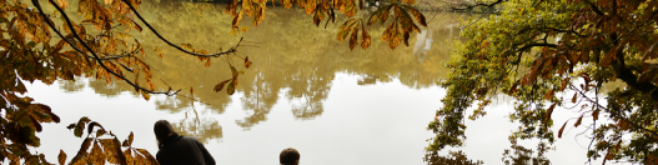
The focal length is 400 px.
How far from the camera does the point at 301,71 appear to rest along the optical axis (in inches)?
481

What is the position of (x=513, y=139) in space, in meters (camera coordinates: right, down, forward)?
(3.21, 0.99, 6.83)

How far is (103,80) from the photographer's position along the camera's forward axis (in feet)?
32.5

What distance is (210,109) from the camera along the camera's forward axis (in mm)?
8309

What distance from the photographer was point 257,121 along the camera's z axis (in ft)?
25.2

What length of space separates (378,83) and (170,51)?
23.8 ft

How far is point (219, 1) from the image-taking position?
121ft

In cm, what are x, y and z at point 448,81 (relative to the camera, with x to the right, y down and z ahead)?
(174, -1, 571)

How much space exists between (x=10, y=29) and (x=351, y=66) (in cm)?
1167

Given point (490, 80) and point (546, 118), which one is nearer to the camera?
point (546, 118)

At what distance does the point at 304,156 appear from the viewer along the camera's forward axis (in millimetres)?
6171

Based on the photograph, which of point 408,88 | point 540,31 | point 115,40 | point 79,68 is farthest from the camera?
point 408,88

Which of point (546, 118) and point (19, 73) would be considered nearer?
point (19, 73)

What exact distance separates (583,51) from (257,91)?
8455mm

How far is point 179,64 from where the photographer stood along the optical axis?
12155 mm

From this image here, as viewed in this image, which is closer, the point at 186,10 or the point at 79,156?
the point at 79,156

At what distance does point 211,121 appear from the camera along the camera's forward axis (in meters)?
7.54

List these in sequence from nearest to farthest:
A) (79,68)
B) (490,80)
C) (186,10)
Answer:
(79,68) → (490,80) → (186,10)

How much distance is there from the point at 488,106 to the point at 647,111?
556 cm

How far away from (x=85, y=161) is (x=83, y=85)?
958 centimetres

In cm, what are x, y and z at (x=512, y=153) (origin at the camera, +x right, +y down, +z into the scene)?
(311, 120, 664)

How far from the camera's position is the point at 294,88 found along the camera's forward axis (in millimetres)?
10479

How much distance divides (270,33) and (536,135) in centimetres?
1436
